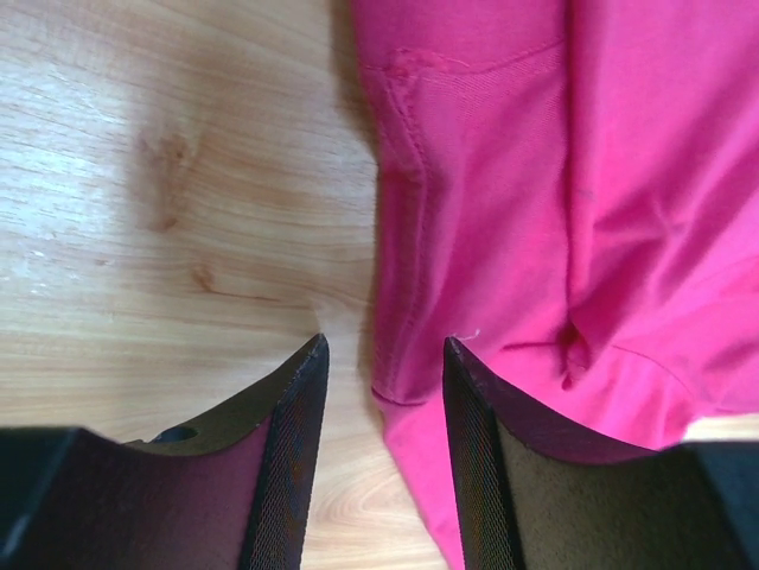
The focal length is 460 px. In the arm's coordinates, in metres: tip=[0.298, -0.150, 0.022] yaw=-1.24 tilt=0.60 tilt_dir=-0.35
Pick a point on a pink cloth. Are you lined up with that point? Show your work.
Pink cloth: pixel (571, 143)
Spot straight below the gripper: (373, 339)
Gap right in the image ≈ 0.067 m
Gap up in the image ≈ 0.063 m
Image right, in the arm's axes = (cos(yaw), sin(yaw)) = (cos(-1.24), sin(-1.24)) = (0.325, -0.946)
Image up, in the arm's axes = (-sin(yaw), cos(yaw)) = (0.946, 0.325)
Move = gap right × image right + gap up × image up = 0.067 × (0.325, -0.946) + 0.063 × (0.946, 0.325) = (0.081, -0.043) m
Target = tip + move = (0.298, -0.150) + (0.081, -0.043) = (0.379, -0.193) m
Length of the move = √(0.081² + (-0.043)²) = 0.092 m
Lined up (within 0.02 m)? 0.092 ≥ 0.02, so no
